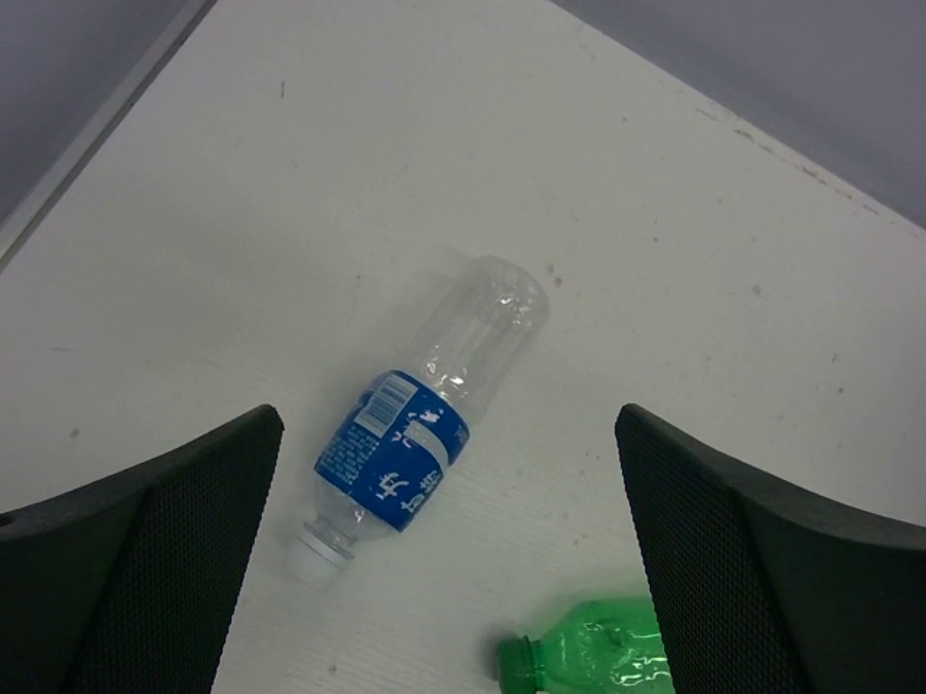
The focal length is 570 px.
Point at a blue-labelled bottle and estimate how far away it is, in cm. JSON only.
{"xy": [402, 434], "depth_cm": 29.2}
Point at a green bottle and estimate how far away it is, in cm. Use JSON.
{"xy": [602, 649], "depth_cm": 32.2}
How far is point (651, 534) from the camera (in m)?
0.12
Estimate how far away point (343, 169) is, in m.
0.39
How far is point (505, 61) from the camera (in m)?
0.45
